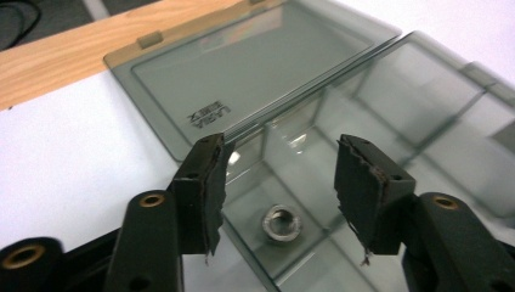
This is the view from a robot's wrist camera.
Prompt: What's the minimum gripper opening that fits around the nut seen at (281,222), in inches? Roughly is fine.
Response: Roughly 1 inch.

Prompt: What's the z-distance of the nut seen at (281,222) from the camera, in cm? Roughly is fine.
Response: I'd say 16 centimetres.

